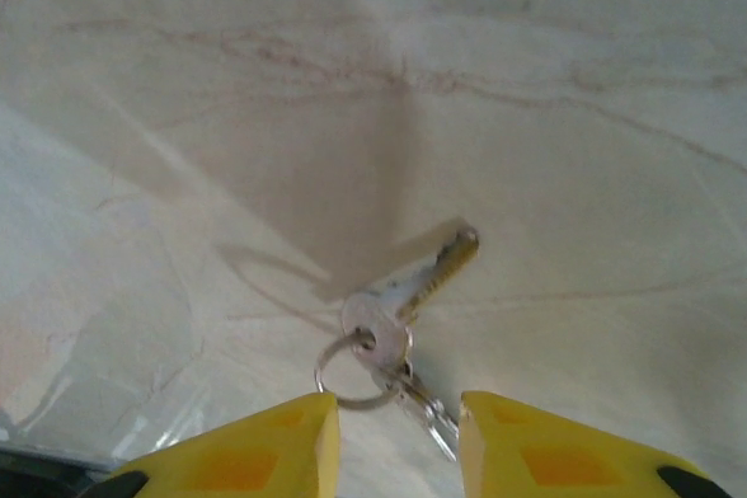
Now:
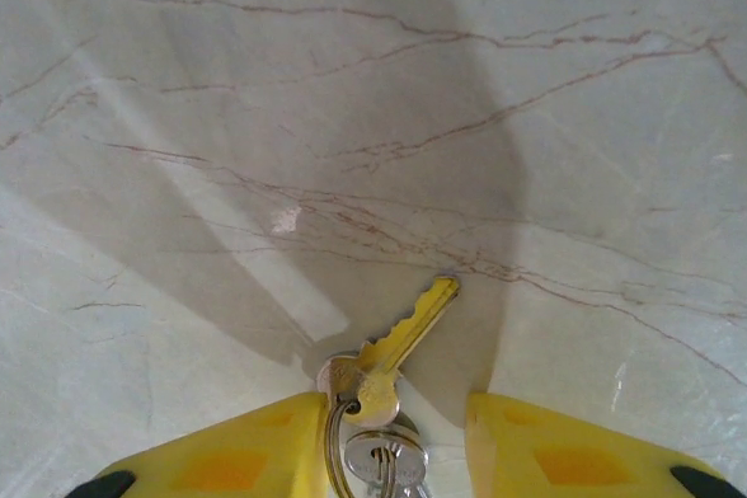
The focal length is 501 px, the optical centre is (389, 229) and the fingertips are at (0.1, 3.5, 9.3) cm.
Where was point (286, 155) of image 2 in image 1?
out of view
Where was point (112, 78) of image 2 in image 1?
out of view
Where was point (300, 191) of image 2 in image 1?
[217, 32]
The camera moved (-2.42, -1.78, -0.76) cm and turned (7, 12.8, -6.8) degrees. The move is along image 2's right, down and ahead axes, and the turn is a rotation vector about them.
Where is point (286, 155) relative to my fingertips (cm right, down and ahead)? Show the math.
Same point in image 1: out of view, so can't triangulate
Depth: about 7.3 cm
Right of the camera = (x - centre x) * depth / focal length = (286 - 389) * 7.3 / 501 = -1.5 cm
Down from the camera = (y - centre y) * depth / focal length = (155 - 229) * 7.3 / 501 = -1.1 cm
Offset = (right, down, depth) - fingertips = (-1.5, -1.1, 7.3) - (0.1, 3.5, 9.3) = (-1.6, -4.6, -2.0) cm
Would the fingertips close on that exact spot? no
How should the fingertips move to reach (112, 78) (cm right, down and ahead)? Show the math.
Same point in image 1: out of view, so can't triangulate
Depth: about 7.3 cm
Right of the camera = (x - centre x) * depth / focal length = (112 - 389) * 7.3 / 501 = -4.0 cm
Down from the camera = (y - centre y) * depth / focal length = (78 - 229) * 7.3 / 501 = -2.2 cm
Offset = (right, down, depth) - fingertips = (-4.0, -2.2, 7.3) - (0.1, 3.5, 9.3) = (-4.1, -5.7, -2.0) cm
Would the fingertips close on that exact spot? no
